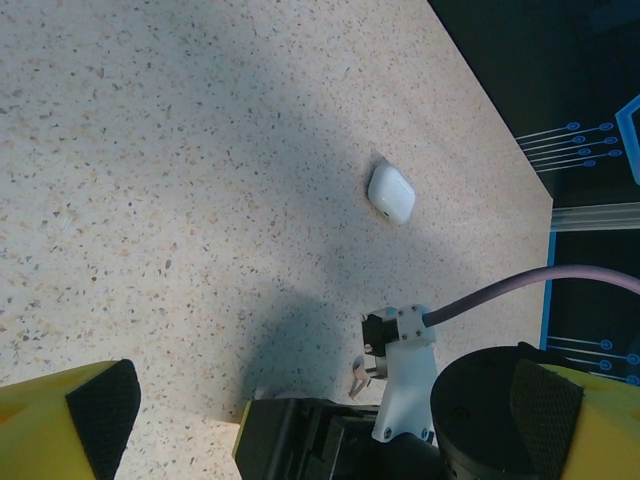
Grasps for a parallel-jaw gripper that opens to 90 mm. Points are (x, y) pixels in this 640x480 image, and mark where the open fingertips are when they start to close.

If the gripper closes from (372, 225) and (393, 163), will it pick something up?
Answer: Yes

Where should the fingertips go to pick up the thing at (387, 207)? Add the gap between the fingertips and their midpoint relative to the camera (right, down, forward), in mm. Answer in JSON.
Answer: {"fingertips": [[371, 228], [396, 164]], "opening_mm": 80, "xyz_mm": [64, -43, 384]}

